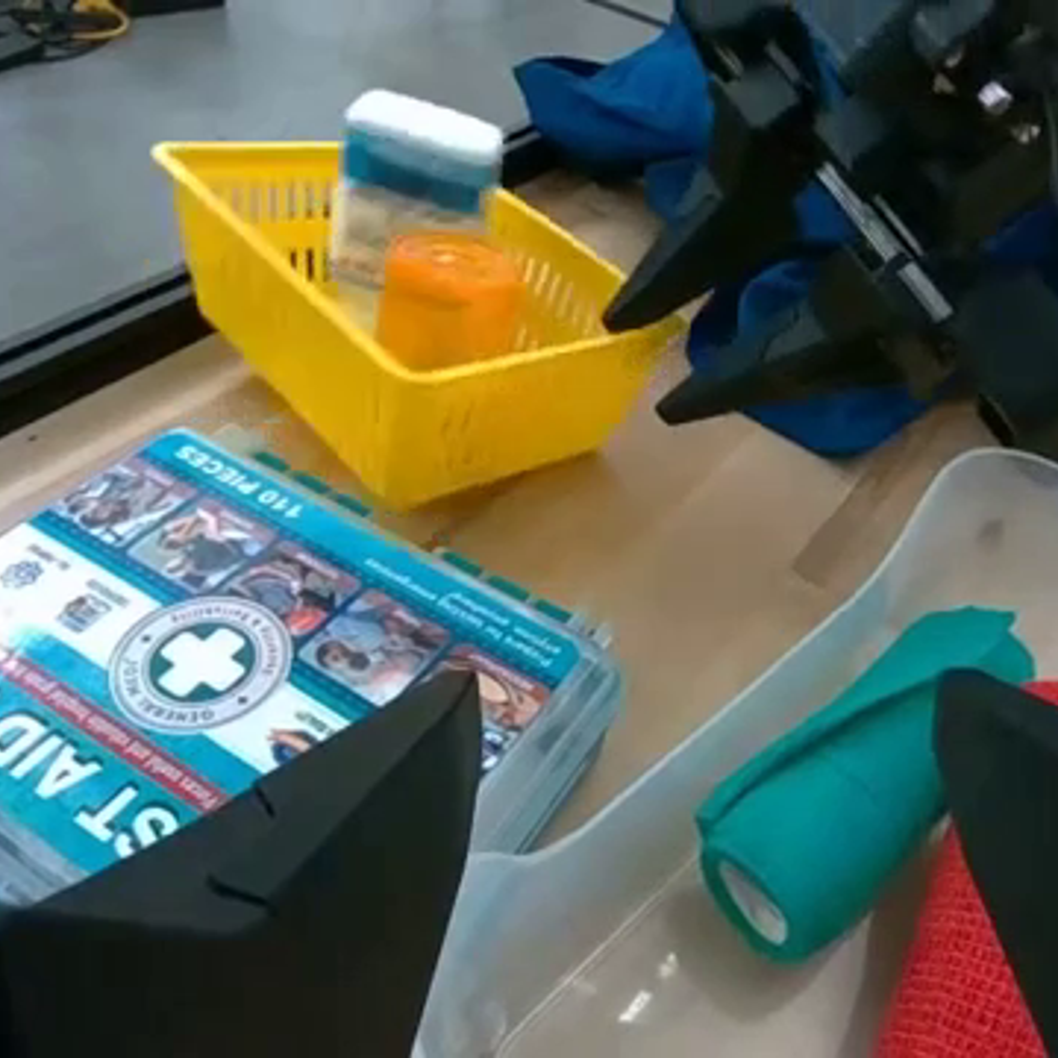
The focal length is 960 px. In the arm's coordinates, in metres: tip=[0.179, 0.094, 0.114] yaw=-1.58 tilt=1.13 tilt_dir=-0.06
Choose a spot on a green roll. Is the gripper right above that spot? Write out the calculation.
Green roll: at (856, 794)
Going straight down, the gripper lands at: (612, 1050)
Error right in the picture: about 0.048 m
Error up in the picture: about 0.040 m
Picture right, in the arm's axes = (cos(yaw), sin(yaw)) = (cos(-1.58), sin(-1.58)) = (-0.009, -1.000)
Picture up, in the arm's axes = (-sin(yaw), cos(yaw)) = (1.000, -0.009)
Move = error right * picture right + error up * picture up = 0.048 * (-0.009, -1.000) + 0.040 * (1.000, -0.009) = (0.040, -0.048) m
New position = tip + move = (0.179, 0.094) + (0.040, -0.048) = (0.219, 0.046) m
Length of the move = sqrt(0.040^2 + (-0.048)^2) = 0.062 m
Lined up (within 0.02 m)? 0.062 >= 0.02, so no
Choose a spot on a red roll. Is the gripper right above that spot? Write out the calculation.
Red roll: at (950, 974)
Going straight down, the gripper lands at: (612, 1050)
Error right in the picture: about 0.066 m
Error up in the picture: about 0.009 m
Picture right, in the arm's axes = (cos(yaw), sin(yaw)) = (cos(-1.58), sin(-1.58)) = (-0.009, -1.000)
Picture up, in the arm's axes = (-sin(yaw), cos(yaw)) = (1.000, -0.009)
Move = error right * picture right + error up * picture up = 0.066 * (-0.009, -1.000) + 0.009 * (1.000, -0.009) = (0.008, -0.066) m
New position = tip + move = (0.179, 0.094) + (0.008, -0.066) = (0.187, 0.028) m
Length of the move = sqrt(0.008^2 + (-0.066)^2) = 0.066 m
Lined up (within 0.02 m)? 0.066 >= 0.02, so no
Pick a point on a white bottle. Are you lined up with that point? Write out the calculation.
White bottle: at (418, 148)
Going straight down, the gripper lands at: (612, 1050)
Error right in the picture: about -0.071 m
Error up in the picture: about 0.225 m
Picture right, in the arm's axes = (cos(yaw), sin(yaw)) = (cos(-1.58), sin(-1.58)) = (-0.009, -1.000)
Picture up, in the arm's axes = (-sin(yaw), cos(yaw)) = (1.000, -0.009)
Move = error right * picture right + error up * picture up = -0.071 * (-0.009, -1.000) + 0.225 * (1.000, -0.009) = (0.226, 0.069) m
New position = tip + move = (0.179, 0.094) + (0.226, 0.069) = (0.405, 0.163) m
Length of the move = sqrt(0.226^2 + 0.069^2) = 0.236 m
Lined up (within 0.02 m)? 0.236 >= 0.02, so no
